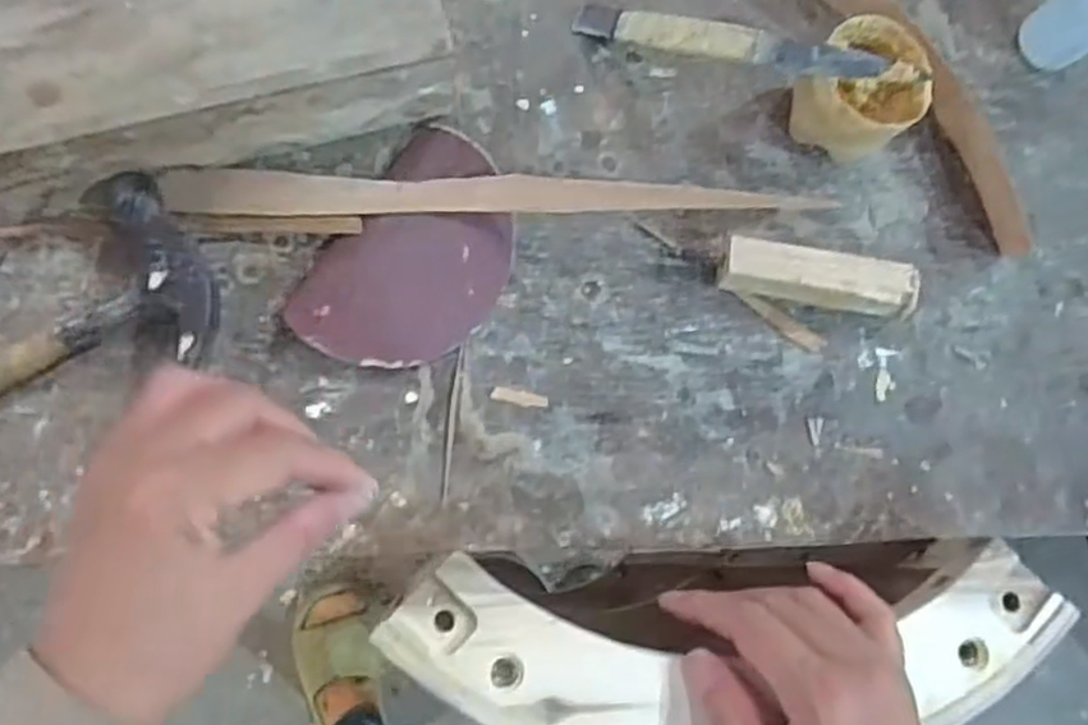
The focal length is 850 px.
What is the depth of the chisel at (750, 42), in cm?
40.3
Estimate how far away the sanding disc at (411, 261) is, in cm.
39.8
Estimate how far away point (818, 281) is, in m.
0.403
